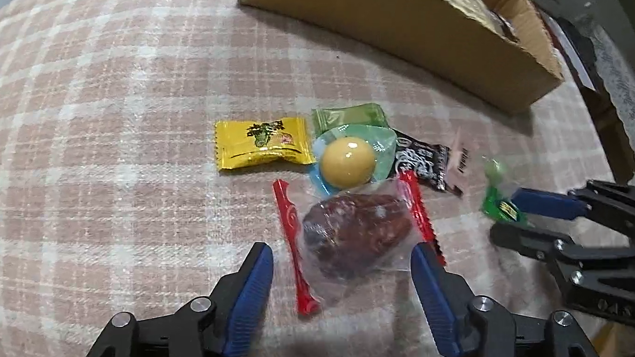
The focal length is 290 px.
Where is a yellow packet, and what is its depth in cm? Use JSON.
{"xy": [242, 142], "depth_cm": 13.0}
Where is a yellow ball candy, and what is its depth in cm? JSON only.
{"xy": [348, 161], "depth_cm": 13.3}
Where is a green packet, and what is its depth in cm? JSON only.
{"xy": [369, 114], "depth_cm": 16.2}
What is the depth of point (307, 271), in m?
0.12
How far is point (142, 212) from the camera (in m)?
0.11
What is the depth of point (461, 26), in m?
0.15
